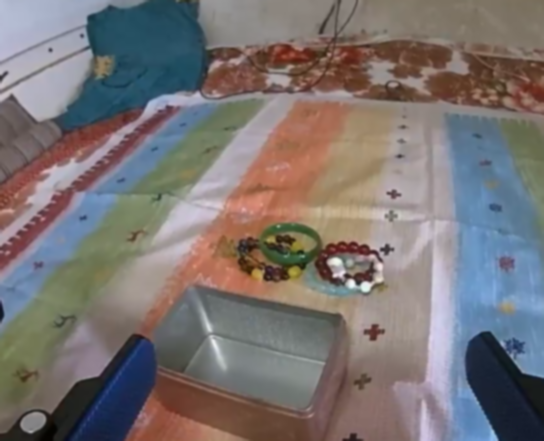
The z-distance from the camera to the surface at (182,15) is 113.1 cm.
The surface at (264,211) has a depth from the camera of 52.0 cm.
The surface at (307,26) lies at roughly 106.9 cm from the camera.
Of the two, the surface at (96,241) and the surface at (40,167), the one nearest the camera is the surface at (96,241).
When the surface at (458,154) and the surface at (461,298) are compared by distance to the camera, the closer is the surface at (461,298).
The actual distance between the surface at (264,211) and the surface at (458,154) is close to 33.2 cm.
